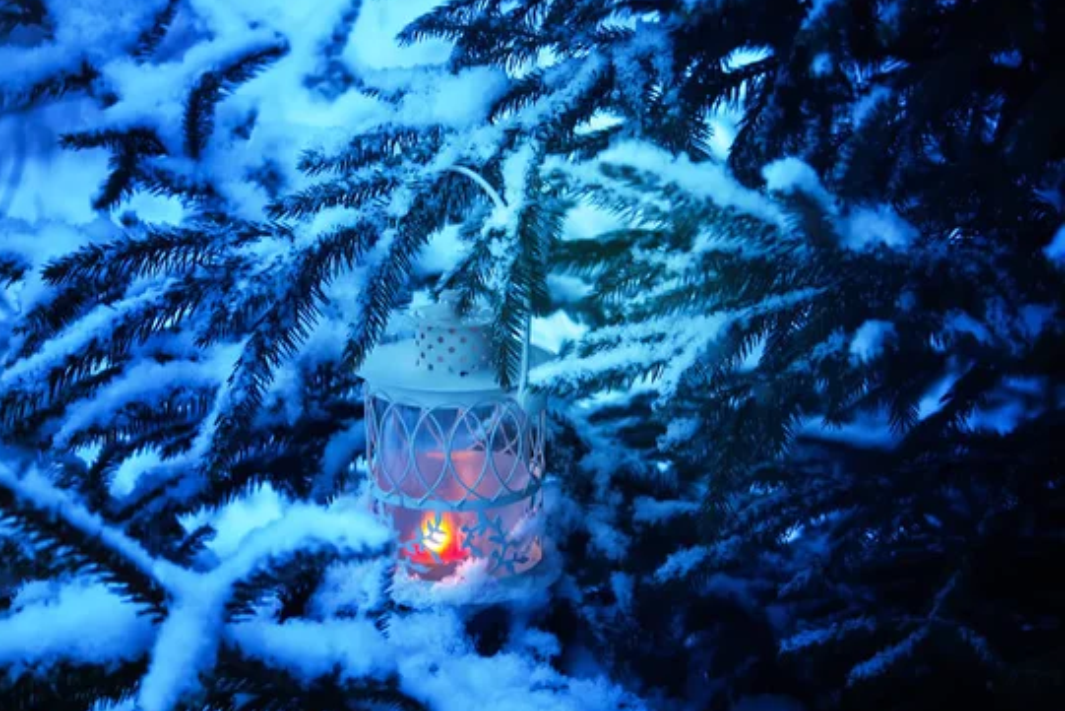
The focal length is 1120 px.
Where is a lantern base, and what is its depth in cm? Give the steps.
Position in the image: (475, 585)
Endpoints: (388, 591), (556, 580)
Apparent size = √((556 − 388)² + (591 − 580)²) = 168 px
True size ≈ 8.6 cm
Depth = focal length × true size ÷ apparent size = 1120 × 8.6 ÷ 168 = 57.3 cm
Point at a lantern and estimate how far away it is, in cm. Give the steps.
Position in the image: (453, 450)
Endpoints: (422, 308), (489, 574)
Apparent size = √((489 − 422)² + (574 − 308)²) = 274 px
True size ≈ 14.5 cm
Depth = focal length × true size ÷ apparent size = 1120 × 14.5 ÷ 274 = 59.3 cm
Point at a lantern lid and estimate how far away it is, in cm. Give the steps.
Position in the image: (439, 355)
Endpoints: (361, 365), (548, 351)
Apparent size = √((548 − 361)² + (365 − 351)²) = 188 px
True size ≈ 9.2 cm
Depth = focal length × true size ÷ apparent size = 1120 × 9.2 ÷ 188 = 54.8 cm
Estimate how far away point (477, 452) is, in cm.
60.9
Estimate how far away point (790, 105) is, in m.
0.511
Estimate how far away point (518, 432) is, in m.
0.588
